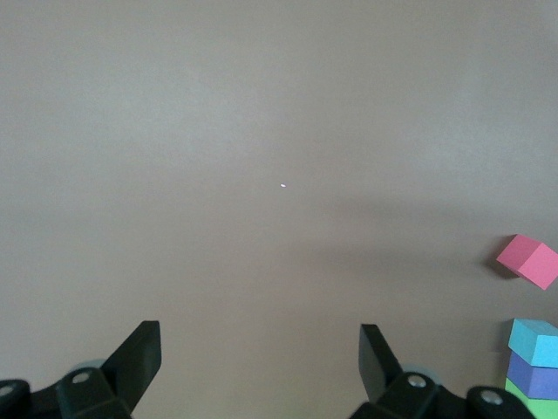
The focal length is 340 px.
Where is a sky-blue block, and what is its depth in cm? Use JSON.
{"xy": [534, 338], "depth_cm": 58.4}
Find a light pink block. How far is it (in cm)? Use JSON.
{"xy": [527, 257], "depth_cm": 55.8}
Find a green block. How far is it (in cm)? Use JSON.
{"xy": [541, 405], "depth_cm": 59.9}
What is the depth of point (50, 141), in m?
0.59
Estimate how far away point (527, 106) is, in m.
0.58
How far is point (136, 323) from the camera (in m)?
0.64
